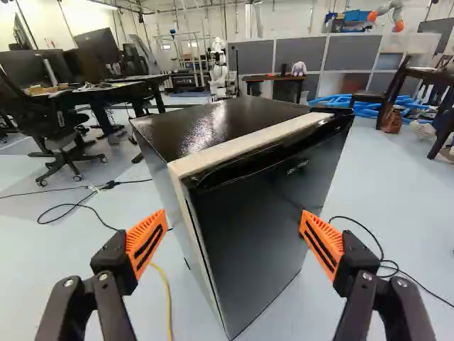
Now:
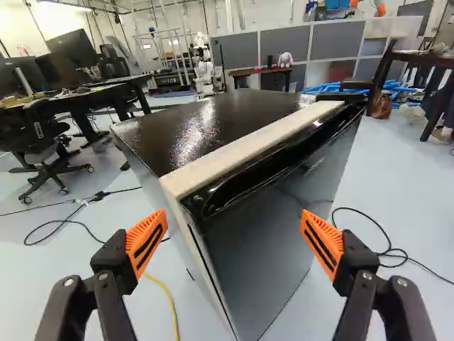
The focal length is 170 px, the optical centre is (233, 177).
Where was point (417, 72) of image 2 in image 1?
[432, 90]
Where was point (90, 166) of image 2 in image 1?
[104, 156]
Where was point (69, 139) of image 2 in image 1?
[87, 130]
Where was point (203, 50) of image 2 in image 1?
[220, 54]
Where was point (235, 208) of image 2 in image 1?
[223, 191]
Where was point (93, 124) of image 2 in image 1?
[110, 117]
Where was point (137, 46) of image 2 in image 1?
[157, 46]
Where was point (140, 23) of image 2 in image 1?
[162, 24]
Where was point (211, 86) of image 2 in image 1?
[224, 89]
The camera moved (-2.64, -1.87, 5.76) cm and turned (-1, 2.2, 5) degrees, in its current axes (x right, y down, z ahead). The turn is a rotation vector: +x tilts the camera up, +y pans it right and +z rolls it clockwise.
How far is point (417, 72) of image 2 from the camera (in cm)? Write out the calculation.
In image 1: (432, 90)
Lens distortion: too large to triangulate
Estimated depth ~ 290.2 cm
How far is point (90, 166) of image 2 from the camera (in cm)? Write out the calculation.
In image 1: (104, 156)
Lens distortion: small
Without the rotation = (104, 156) rotated by (1, -2.2, -5) degrees = (92, 164)
Parallax in x = 92 - 90 = 2 px, too small to triangulate
Estimated depth ~ 195.0 cm
